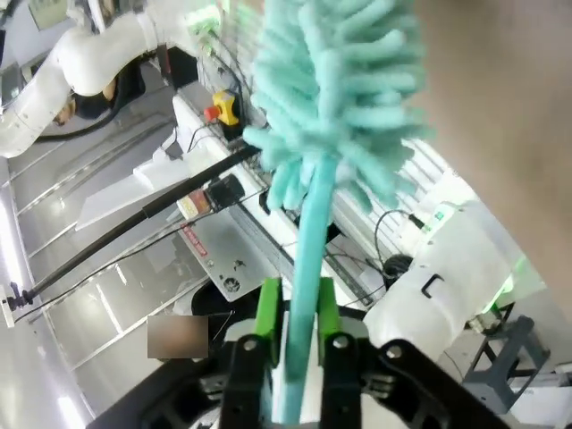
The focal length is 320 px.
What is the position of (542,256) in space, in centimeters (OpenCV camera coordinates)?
(23.3, 3.2, 22.6)

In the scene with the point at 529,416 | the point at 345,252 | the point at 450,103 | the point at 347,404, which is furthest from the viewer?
the point at 529,416

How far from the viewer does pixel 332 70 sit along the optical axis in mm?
100

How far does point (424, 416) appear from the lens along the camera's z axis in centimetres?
7.7

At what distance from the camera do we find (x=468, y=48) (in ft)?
0.627

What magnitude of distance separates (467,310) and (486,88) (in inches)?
10.67

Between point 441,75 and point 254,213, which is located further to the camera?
point 254,213

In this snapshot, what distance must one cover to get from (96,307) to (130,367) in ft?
2.090

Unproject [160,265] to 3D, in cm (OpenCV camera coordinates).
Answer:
(-121.4, 43.2, 294.7)

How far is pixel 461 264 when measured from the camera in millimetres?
363

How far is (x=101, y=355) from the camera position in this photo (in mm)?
2306

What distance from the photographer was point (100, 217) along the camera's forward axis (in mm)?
766

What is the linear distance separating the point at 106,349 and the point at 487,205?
9.672ft

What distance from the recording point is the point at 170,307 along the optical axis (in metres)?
2.742

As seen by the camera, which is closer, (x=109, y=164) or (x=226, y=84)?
(x=226, y=84)

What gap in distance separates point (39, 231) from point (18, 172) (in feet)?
3.372

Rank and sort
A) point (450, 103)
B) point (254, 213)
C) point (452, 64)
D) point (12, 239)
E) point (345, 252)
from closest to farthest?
1. point (452, 64)
2. point (450, 103)
3. point (345, 252)
4. point (254, 213)
5. point (12, 239)

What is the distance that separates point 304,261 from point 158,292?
9.876 feet

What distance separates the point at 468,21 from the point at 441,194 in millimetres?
328

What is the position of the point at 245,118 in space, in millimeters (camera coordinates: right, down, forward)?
(-113, -288, 869)

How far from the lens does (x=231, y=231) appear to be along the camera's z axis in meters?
1.122

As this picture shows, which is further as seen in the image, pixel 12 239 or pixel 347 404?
pixel 12 239

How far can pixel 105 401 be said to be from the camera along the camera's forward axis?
6.938 feet
